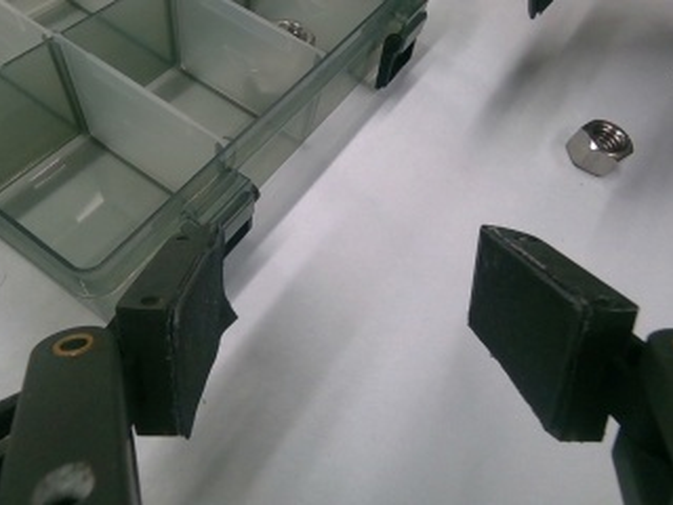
The depth of the nut located at (x=598, y=146) is 188 millimeters.
The nut located at (x=598, y=146) measures 23 millimeters across.
